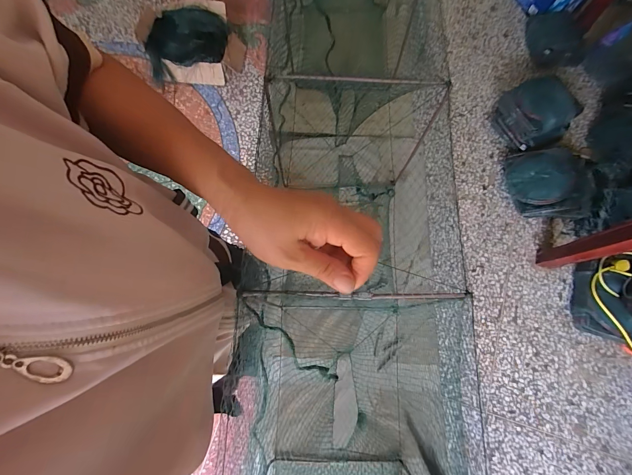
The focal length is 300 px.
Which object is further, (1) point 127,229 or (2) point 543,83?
(2) point 543,83

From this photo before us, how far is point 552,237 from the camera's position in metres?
1.23

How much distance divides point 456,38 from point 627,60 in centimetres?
76.6

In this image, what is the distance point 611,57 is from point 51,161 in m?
2.14

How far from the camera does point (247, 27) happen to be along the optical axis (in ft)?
4.87

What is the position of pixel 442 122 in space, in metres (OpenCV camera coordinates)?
(0.591, -0.535, 1.411)

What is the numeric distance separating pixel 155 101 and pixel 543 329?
1376 mm

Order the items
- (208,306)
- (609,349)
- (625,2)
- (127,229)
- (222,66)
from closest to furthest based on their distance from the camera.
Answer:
(127,229), (208,306), (609,349), (222,66), (625,2)

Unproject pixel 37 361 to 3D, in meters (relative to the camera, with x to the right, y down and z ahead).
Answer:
(-0.131, 0.058, 0.143)

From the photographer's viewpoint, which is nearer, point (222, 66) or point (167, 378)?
point (167, 378)

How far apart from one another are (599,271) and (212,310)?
55.77 inches

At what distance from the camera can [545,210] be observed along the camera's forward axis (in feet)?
3.88

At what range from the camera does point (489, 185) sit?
129.1 centimetres

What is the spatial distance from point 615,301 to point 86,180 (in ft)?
4.96

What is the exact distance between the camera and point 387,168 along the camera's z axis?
580 mm

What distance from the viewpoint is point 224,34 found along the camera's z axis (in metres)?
1.33

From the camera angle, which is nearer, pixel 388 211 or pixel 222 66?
pixel 388 211

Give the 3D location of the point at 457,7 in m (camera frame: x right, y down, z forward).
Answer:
(0.749, -1.215, 1.603)

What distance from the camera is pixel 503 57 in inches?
59.60

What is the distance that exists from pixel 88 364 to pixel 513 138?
1565mm

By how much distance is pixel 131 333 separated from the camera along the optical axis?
174 mm

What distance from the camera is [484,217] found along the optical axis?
1258mm

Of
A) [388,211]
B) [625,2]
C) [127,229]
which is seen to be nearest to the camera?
[127,229]
